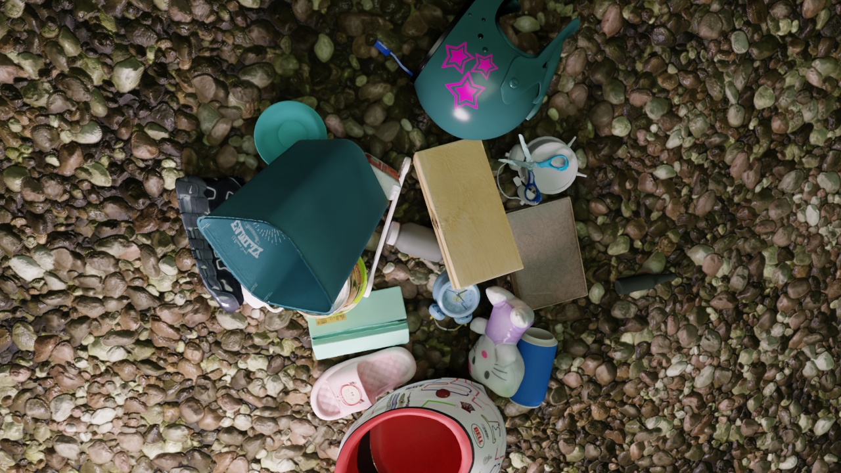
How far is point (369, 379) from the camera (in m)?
1.16
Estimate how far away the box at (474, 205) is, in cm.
106.3
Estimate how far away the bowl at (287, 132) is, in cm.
104.5
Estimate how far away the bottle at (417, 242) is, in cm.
112.0
